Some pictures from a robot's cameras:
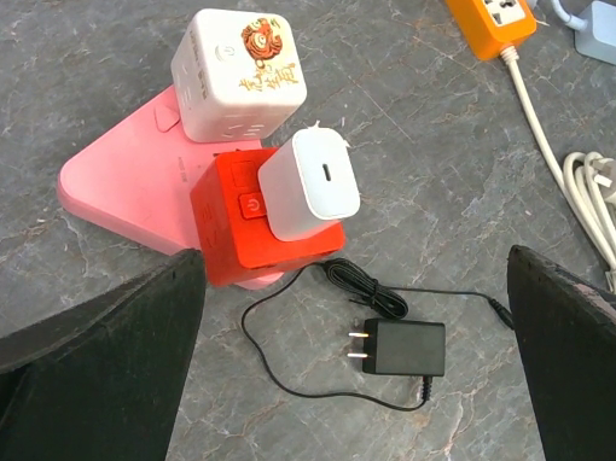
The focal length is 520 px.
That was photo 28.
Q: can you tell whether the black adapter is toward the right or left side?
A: right
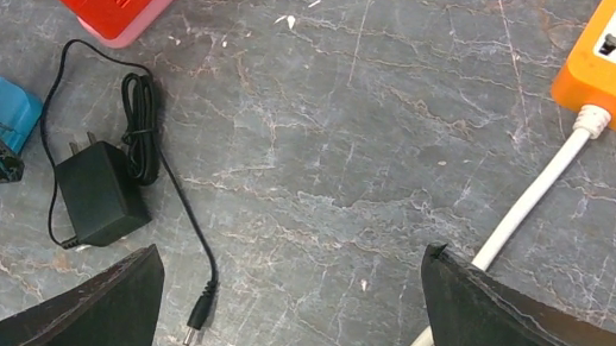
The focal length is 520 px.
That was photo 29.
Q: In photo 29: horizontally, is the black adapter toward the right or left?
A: left
